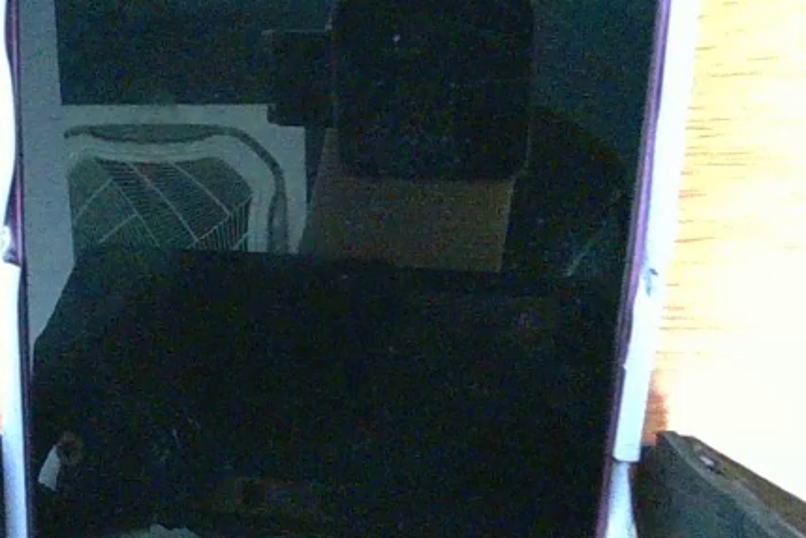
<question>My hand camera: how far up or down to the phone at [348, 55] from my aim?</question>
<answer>5.2 cm up in the tool frame.</answer>
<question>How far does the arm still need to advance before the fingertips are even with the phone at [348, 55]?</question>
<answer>It's 1.0 cm.</answer>
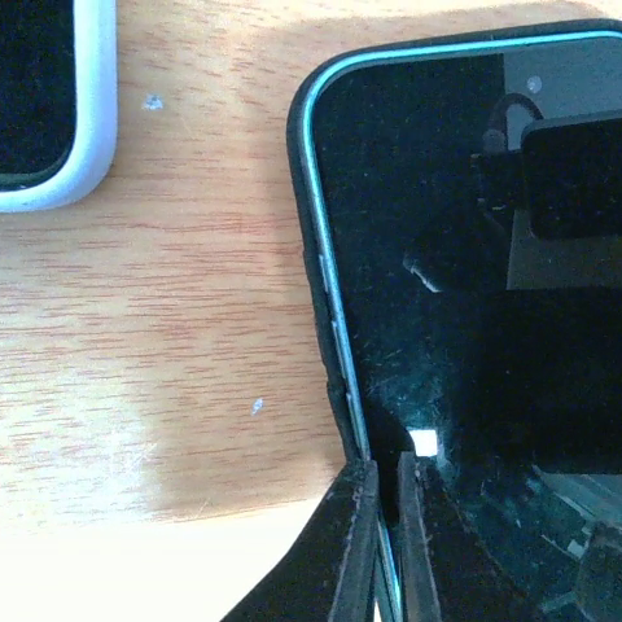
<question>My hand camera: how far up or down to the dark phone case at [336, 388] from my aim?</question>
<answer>1.8 cm up in the tool frame.</answer>
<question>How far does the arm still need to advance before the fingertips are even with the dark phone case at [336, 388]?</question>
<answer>It's 0.7 cm.</answer>
